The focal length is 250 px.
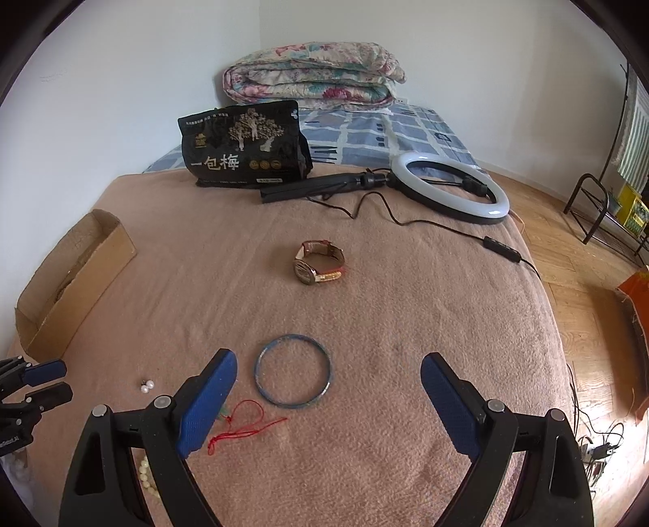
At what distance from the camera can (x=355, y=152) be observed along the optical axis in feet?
1.78

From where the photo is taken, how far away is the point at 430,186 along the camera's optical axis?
1.183 ft

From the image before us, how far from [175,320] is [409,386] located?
25.4 centimetres

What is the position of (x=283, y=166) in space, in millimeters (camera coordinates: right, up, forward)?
(-68, 180, 362)

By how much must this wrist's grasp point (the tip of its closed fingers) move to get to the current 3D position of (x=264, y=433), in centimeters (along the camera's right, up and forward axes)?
(-5.3, -9.1, 4.7)

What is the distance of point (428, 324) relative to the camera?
243 millimetres

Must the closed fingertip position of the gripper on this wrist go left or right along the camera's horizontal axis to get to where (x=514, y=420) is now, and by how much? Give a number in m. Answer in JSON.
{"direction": "right", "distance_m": 0.060}

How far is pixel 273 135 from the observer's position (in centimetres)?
33.5

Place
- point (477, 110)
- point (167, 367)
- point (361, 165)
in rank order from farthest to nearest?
point (477, 110)
point (361, 165)
point (167, 367)

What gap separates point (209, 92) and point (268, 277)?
1019 mm

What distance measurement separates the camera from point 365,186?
1.296 feet

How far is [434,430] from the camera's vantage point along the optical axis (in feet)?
0.57

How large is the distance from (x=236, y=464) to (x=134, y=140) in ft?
2.79

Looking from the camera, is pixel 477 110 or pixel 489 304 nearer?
pixel 489 304

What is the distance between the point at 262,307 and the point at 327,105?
0.96m

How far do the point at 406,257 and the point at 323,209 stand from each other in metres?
0.15

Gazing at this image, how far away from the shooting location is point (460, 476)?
0.471 ft

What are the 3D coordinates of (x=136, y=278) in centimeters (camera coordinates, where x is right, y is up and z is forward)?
(-27.1, 0.4, 28.2)

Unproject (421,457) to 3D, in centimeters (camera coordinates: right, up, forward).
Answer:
(8.0, -14.9, 16.0)

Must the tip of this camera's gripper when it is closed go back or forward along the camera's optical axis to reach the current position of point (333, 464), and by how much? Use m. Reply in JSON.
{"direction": "forward", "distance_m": 0.032}

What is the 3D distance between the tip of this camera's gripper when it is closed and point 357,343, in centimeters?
10.8

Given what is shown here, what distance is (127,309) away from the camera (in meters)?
0.25

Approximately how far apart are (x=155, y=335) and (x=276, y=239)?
0.20 metres

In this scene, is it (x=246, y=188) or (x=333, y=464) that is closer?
(x=333, y=464)

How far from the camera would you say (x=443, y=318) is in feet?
0.81

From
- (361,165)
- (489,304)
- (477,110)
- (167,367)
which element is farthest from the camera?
(477,110)

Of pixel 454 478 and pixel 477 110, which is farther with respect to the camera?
pixel 477 110
